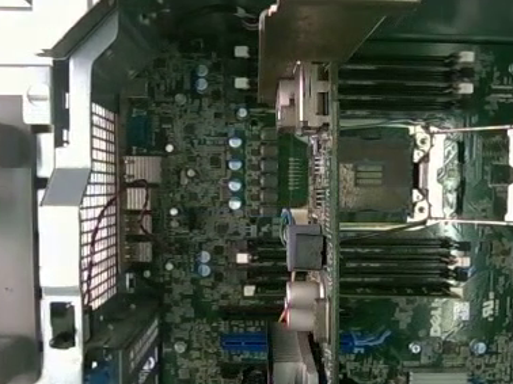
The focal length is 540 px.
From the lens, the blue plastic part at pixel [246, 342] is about 37.1 centimeters away.
